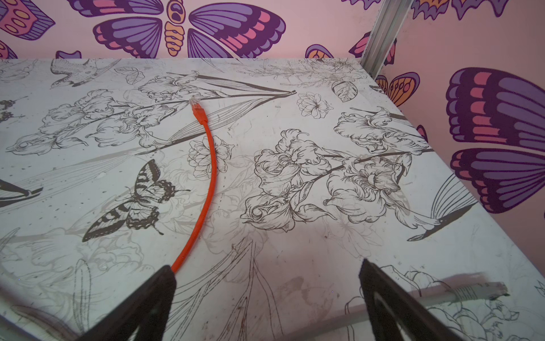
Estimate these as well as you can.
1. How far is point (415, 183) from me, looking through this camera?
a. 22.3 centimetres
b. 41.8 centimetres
a. 22.3 centimetres
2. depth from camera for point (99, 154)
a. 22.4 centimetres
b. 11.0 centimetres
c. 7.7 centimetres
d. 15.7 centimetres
a. 22.4 centimetres
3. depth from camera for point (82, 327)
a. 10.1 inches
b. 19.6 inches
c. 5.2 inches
c. 5.2 inches
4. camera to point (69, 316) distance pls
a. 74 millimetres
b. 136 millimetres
b. 136 millimetres
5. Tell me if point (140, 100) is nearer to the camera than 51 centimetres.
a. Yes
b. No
a. Yes
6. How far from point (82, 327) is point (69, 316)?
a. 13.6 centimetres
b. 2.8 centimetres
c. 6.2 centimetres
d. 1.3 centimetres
d. 1.3 centimetres
